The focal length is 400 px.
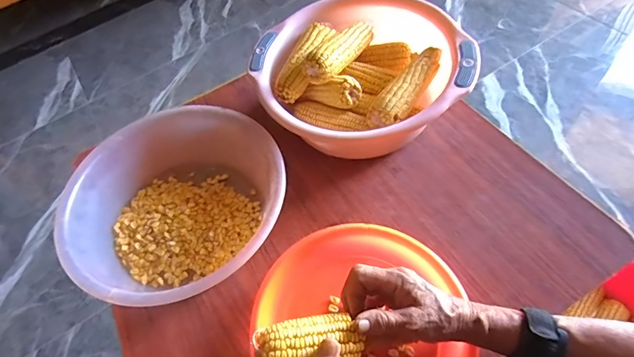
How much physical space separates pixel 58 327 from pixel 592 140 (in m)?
1.631

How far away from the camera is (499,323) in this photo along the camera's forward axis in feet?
1.247

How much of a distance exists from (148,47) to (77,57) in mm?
298

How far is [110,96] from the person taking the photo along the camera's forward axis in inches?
57.61

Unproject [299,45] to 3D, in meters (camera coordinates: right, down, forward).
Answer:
(-0.027, -0.201, 0.601)

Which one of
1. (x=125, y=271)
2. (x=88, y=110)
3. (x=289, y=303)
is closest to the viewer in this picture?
(x=289, y=303)

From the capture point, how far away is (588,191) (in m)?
1.168

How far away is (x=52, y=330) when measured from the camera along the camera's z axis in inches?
38.78

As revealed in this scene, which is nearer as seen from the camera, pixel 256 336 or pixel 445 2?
pixel 256 336

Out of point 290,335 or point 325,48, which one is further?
point 325,48

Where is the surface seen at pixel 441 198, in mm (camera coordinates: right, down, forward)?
(168, 27, 546)

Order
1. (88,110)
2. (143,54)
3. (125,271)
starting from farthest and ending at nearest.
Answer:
1. (143,54)
2. (88,110)
3. (125,271)

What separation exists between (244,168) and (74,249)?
248mm

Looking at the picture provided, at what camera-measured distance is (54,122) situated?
1.397 meters

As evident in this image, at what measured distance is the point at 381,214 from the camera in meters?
0.541

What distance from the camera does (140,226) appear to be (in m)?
0.544

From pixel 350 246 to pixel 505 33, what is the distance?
1547 mm

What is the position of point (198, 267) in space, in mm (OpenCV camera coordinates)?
(-156, 117, 516)

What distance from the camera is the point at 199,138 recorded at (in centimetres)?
58.5

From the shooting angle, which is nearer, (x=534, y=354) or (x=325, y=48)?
(x=534, y=354)

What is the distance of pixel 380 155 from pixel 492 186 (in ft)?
0.514

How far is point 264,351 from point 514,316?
23.9cm

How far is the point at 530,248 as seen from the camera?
1.634 ft
